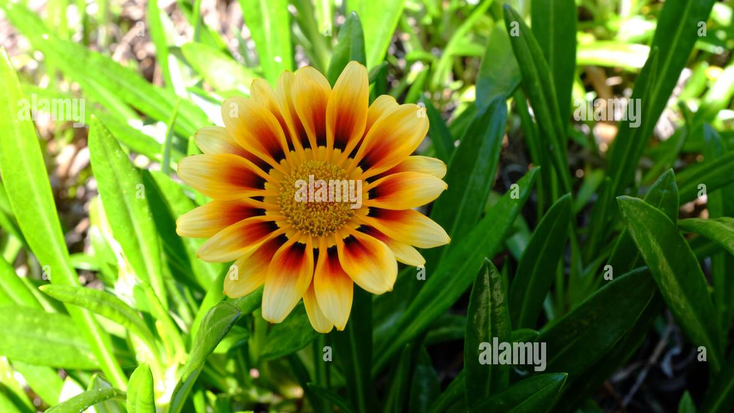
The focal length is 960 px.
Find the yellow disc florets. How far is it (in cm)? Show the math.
Location: (317, 197)
Endpoints: (278, 193), (360, 197)
Apparent span = sqrt((360 - 278)**2 + (197 - 193)**2) = 82 px
Physical span ~ 2.3 cm
Depth = focal length * physical span / apparent span = 960 * 2.3 / 82 = 26.9 cm
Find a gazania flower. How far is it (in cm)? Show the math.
Location: (313, 193)
Endpoints: (198, 249), (425, 135)
Apparent span = sqrt((425 - 198)**2 + (249 - 135)**2) = 254 px
Physical span ~ 6.7 cm
Depth = focal length * physical span / apparent span = 960 * 6.7 / 254 = 25.3 cm
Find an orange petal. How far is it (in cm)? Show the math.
Location: (347, 109)
Endpoints: (339, 149), (357, 62)
Apparent span = sqrt((357 - 339)**2 + (149 - 62)**2) = 89 px
Physical span ~ 2.4 cm
Depth = focal length * physical span / apparent span = 960 * 2.4 / 89 = 25.9 cm
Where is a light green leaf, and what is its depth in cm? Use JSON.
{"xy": [36, 198], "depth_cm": 30.8}
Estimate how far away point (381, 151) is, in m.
0.256
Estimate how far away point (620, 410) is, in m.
0.382
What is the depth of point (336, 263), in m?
0.257
